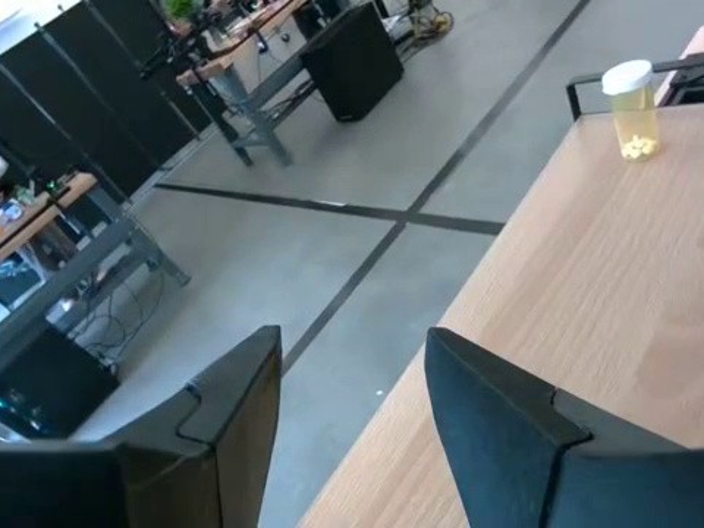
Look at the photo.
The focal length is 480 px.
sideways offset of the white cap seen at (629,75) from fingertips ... Right: 186mm
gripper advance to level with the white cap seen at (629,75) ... 225mm
